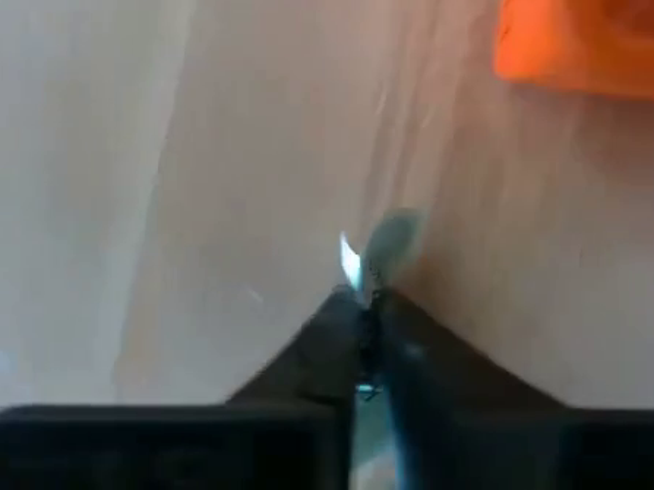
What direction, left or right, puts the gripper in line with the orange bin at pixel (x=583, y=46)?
right
